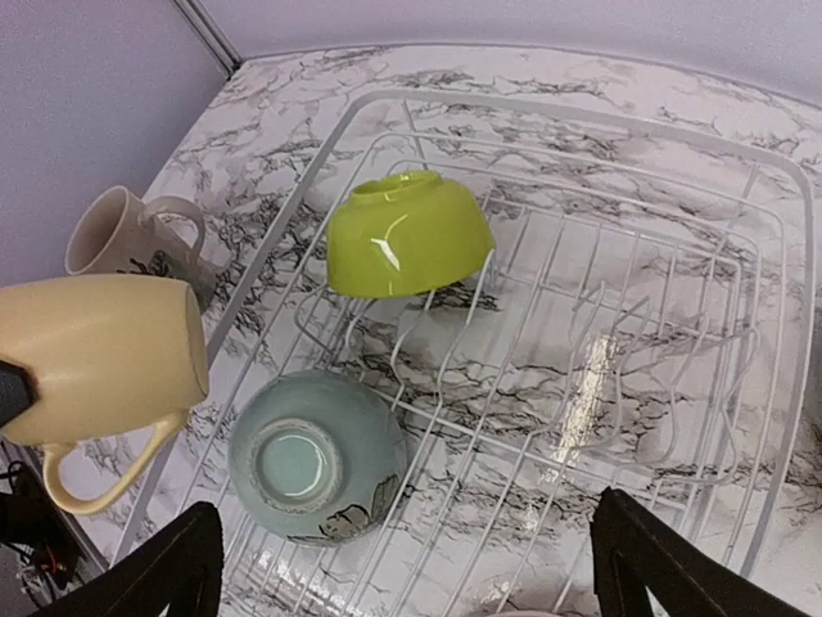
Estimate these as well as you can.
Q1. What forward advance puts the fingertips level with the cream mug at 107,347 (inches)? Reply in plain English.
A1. The approach-axis offset between the TCP and the cream mug at 107,347 is 2.8 in.

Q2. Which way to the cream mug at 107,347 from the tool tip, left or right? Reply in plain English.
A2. The lateral correction needed for the cream mug at 107,347 is to the left.

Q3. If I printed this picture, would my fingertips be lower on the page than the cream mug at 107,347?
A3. Yes.

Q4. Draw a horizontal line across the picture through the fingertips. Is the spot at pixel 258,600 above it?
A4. No.

